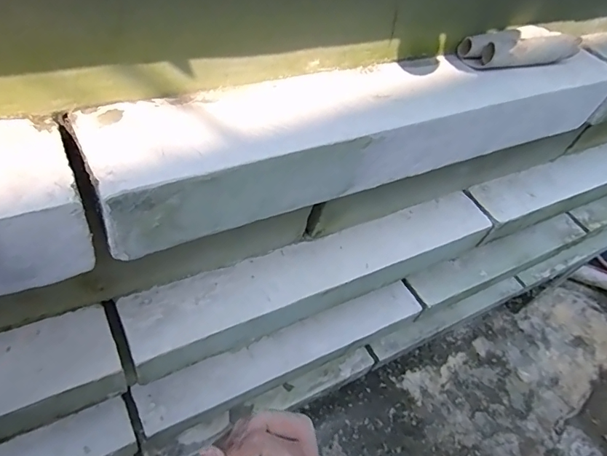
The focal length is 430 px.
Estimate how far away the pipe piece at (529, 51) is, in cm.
45.8
